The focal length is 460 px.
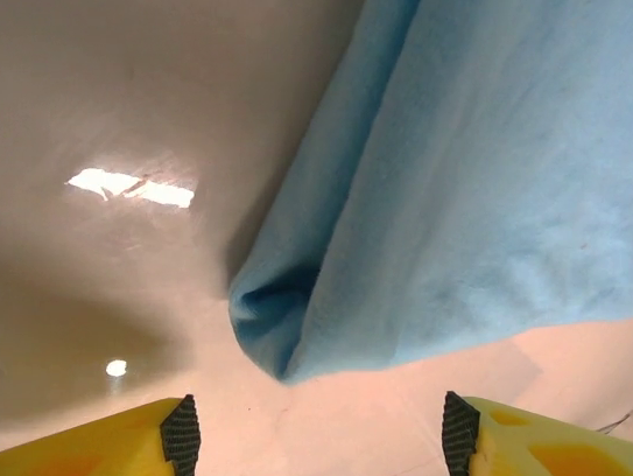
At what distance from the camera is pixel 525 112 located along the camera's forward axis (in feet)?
0.31

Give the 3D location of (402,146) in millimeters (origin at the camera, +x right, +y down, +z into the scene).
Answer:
(14, -15, 77)

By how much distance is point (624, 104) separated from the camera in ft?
0.36

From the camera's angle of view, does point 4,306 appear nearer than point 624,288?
Yes

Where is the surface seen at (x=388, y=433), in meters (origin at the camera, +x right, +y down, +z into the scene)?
(0.031, 0.083, 0.192)

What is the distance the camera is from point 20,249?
0.06 meters

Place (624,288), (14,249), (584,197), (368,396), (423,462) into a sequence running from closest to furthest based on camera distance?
(14,249) → (584,197) → (368,396) → (624,288) → (423,462)

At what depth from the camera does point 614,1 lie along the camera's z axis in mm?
87

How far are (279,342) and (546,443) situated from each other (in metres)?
0.05

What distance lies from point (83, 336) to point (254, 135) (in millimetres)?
46

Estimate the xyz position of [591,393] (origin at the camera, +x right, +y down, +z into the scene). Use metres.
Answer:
(0.228, 0.129, 0.375)

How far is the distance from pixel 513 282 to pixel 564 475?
0.07m

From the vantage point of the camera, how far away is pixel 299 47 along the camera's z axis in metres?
0.07

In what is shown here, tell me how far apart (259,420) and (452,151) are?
3.59 inches

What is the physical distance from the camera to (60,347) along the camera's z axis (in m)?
0.08

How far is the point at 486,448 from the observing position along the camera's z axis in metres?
0.07

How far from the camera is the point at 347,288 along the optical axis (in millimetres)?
87

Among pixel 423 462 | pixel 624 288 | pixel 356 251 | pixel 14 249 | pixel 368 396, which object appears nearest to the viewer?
pixel 14 249

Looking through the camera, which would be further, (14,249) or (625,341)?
(625,341)

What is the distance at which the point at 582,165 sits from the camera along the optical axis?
0.383ft

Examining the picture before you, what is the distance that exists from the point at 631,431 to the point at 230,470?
767 mm

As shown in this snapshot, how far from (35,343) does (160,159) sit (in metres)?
0.04

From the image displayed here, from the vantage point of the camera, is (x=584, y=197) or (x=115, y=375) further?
(x=584, y=197)
